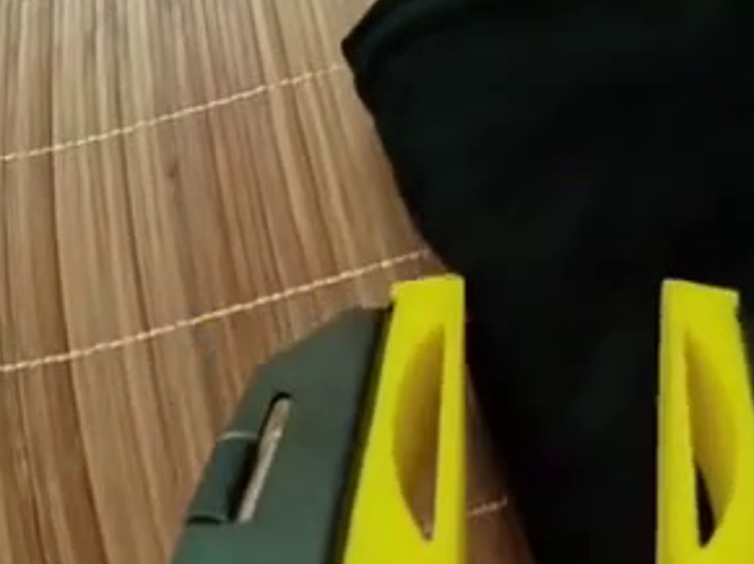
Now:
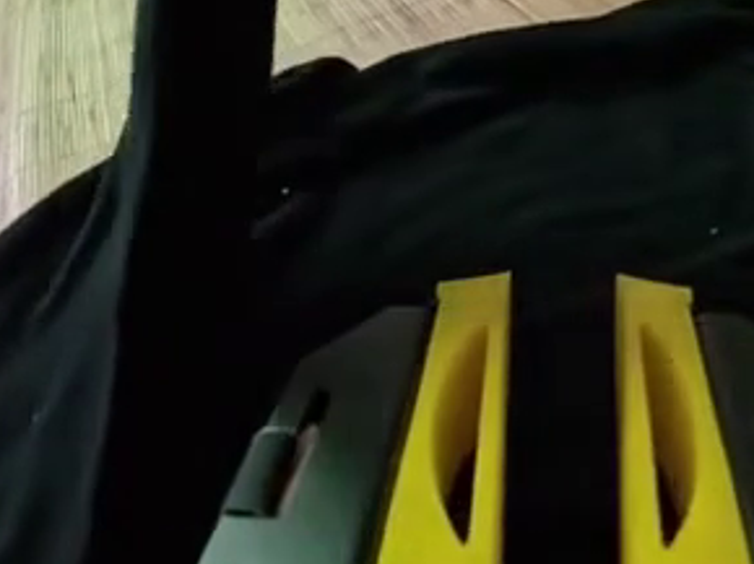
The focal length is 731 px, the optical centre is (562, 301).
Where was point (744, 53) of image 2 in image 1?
out of view
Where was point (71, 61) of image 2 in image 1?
out of view
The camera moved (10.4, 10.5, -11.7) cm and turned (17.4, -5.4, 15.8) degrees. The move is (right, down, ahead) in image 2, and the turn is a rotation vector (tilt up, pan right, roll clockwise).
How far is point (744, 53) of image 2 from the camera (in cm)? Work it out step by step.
Same point in image 1: out of view, so can't triangulate
Depth by eye: about 36.8 cm
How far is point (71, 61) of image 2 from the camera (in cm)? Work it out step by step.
Same point in image 1: out of view, so can't triangulate
Depth by eye: about 47.6 cm
